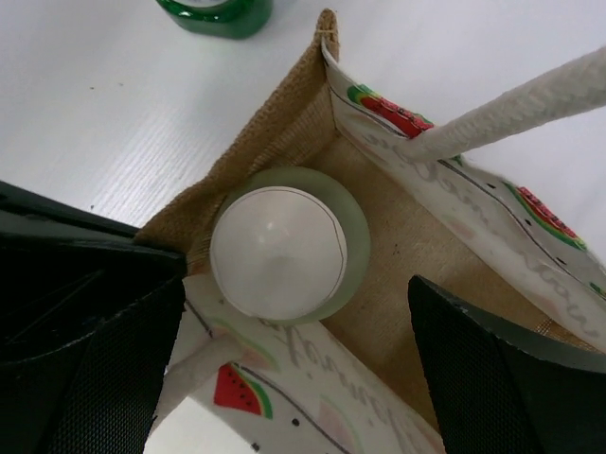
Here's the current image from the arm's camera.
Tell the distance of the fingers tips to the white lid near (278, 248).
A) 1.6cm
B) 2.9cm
B
